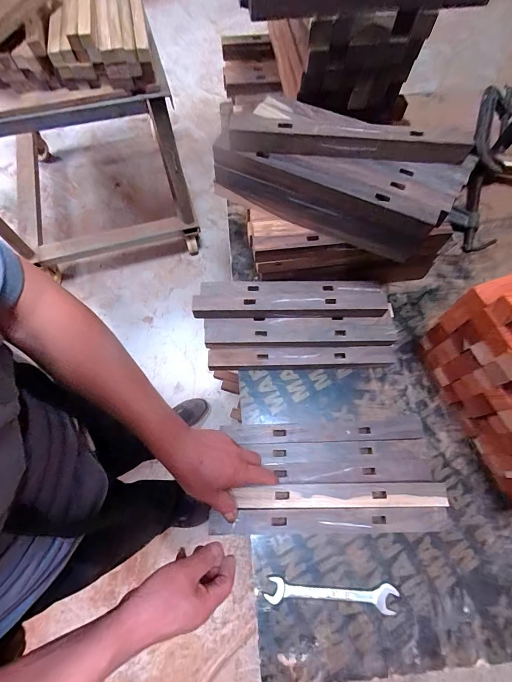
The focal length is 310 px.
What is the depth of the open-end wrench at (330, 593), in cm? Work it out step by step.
Opposite edges: (261, 592), (388, 604)
Physical size across the line of sight ≈ 18.1 cm
Size in the image = √((388 − 261)² + (604 − 592)²) = 128 px
Depth = focal length × physical size ÷ size in the image = 310 × 18.1 ÷ 128 = 43.8 cm
